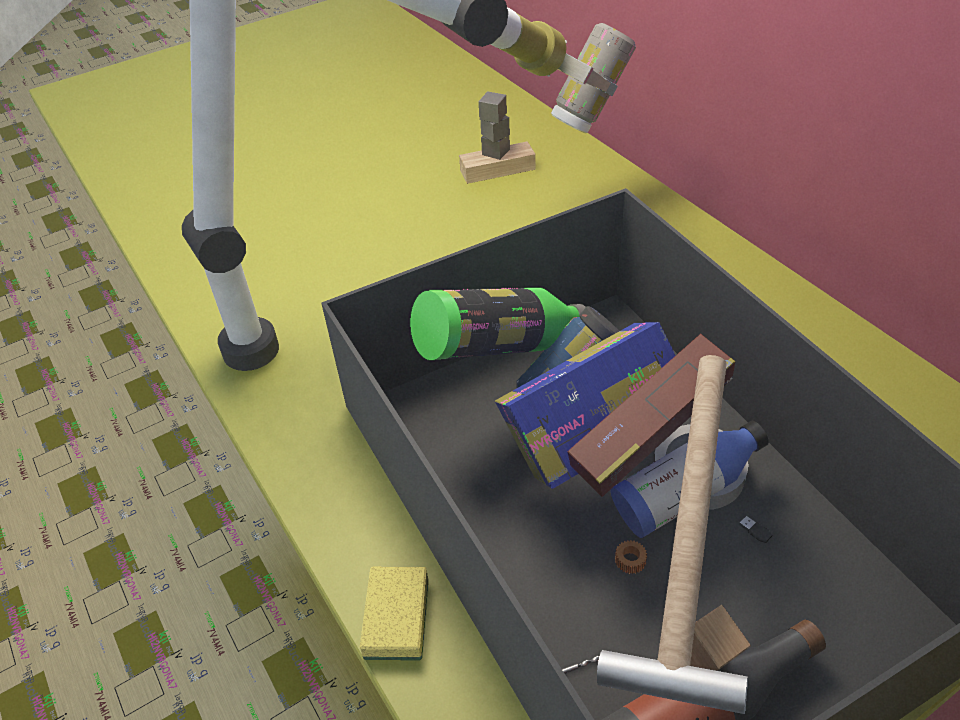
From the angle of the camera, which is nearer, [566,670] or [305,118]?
[566,670]

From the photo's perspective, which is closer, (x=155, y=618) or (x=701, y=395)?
(x=701, y=395)

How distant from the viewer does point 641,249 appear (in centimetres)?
107.1

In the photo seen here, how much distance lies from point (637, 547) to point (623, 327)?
1.119 ft

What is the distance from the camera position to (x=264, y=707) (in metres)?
1.669

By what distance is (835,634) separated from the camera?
2.684ft

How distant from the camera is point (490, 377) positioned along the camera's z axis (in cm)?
107.6

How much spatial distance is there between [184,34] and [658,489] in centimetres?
365.3

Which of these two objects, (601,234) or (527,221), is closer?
(601,234)

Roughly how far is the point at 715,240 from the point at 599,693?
0.702 m

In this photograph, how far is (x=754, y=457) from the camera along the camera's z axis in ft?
3.178

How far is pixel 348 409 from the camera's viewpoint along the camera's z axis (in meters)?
1.049

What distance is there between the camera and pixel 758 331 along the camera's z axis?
3.022 ft

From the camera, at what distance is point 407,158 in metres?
1.442

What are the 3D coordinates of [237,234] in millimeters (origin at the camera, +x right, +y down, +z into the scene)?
(-274, -142, 978)

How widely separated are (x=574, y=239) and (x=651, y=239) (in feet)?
0.305

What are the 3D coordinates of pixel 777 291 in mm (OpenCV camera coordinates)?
(401, -92, 1165)
